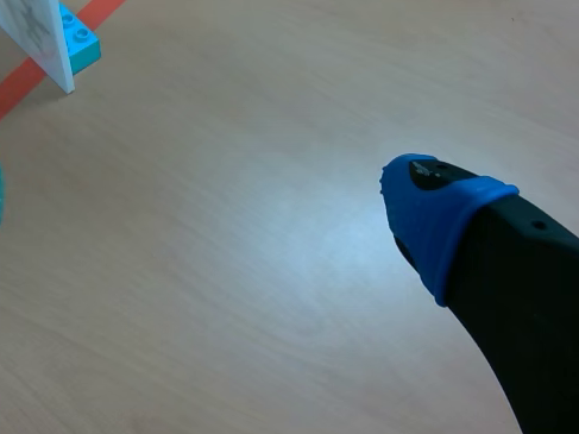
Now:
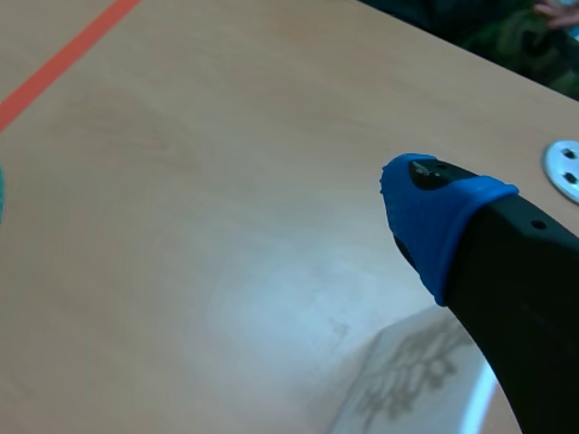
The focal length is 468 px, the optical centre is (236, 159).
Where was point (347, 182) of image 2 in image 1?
[494, 41]
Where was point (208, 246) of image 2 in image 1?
[369, 88]
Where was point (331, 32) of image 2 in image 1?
out of view
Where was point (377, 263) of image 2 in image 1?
[529, 114]
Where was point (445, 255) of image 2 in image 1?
on the gripper
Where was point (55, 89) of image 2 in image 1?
out of view
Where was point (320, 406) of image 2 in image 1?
hidden
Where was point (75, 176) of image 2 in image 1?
[234, 17]
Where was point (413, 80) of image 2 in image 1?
out of view
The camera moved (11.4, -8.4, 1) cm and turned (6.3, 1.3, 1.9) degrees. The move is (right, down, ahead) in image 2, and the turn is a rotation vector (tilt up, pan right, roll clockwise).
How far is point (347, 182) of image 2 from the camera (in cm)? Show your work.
Same point in image 1: (494, 41)
Lens distortion: small
Without the rotation = (494, 41) rotated by (-6.3, -1.3, -1.9) degrees = (472, 88)
Parallax in x = 472 - 347 = 125 px
Pixels from centre = 472 - 236 = 236 px
Depth = (focal length * move right - pixels from centre * move ahead) / parallax = (468 * 11.4 - 236 * 1) / 125 = (5335.2 - 236) / 125 = 5099.2 / 125 = 40.8 cm
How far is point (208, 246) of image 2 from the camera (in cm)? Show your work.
Same point in image 1: (369, 88)
Lens distortion: small
Without the rotation = (369, 88) rotated by (-6.3, -1.3, -1.9) degrees = (355, 136)
Parallax in x = 355 - 208 = 147 px
Pixels from centre = 355 - 236 = 119 px
Depth = (focal length * move right - pixels from centre * move ahead) / parallax = (468 * 11.4 - 119 * 1) / 147 = (5335.2 - 119) / 147 = 5216.2 / 147 = 35.5 cm
